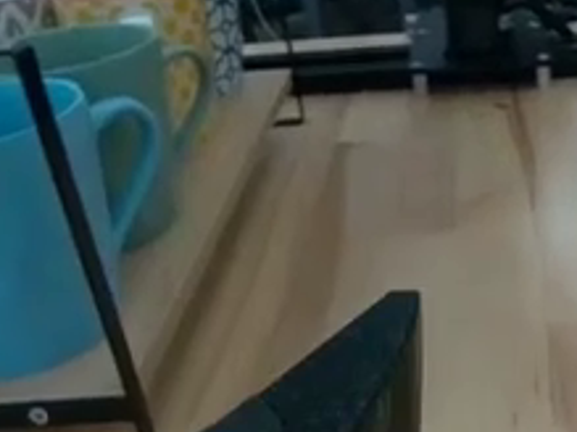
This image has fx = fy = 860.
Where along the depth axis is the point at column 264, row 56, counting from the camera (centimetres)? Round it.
Around 85 cm.
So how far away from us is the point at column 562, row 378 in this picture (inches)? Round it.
Around 15 in.
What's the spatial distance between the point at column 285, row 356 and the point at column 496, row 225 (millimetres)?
Around 161 mm.
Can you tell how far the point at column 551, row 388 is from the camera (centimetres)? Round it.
Around 37 cm.
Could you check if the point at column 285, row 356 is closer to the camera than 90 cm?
Yep.
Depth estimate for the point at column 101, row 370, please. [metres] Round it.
Around 0.36 m.
